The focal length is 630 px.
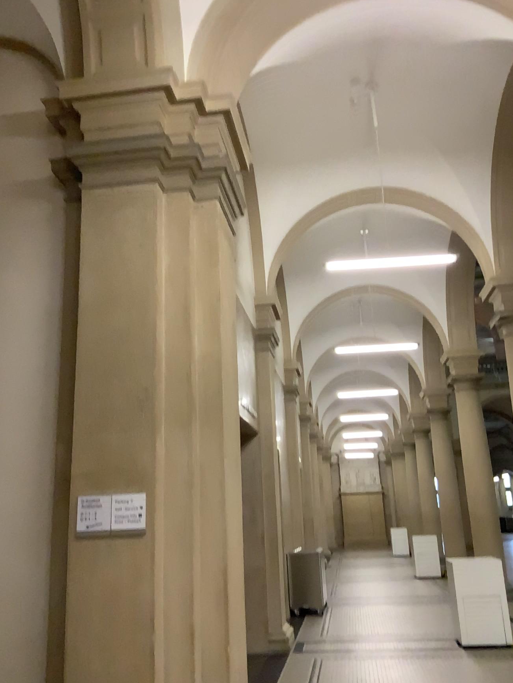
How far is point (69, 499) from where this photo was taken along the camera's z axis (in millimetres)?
3882

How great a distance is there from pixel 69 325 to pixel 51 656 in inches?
83.2

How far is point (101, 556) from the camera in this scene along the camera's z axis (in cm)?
378

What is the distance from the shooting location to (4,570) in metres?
4.11

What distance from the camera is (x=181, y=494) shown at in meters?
3.97

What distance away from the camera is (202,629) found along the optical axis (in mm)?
3851

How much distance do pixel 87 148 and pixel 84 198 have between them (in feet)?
1.22

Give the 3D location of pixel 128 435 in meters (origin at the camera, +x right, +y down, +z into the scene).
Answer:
(-0.80, 0.58, 3.95)

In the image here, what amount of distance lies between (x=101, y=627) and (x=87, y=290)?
2091 millimetres

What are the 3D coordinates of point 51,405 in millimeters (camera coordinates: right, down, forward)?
(-1416, 443, 4383)

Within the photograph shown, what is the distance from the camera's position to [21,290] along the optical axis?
182 inches

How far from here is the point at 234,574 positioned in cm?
404

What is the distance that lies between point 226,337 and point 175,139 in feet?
4.89

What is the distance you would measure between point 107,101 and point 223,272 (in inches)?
58.9

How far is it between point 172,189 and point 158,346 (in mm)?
1176

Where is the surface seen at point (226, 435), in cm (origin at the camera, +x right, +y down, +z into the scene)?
(-21, 65, 440)

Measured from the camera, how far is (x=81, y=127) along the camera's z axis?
15.1 feet

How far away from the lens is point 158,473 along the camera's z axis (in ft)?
12.8
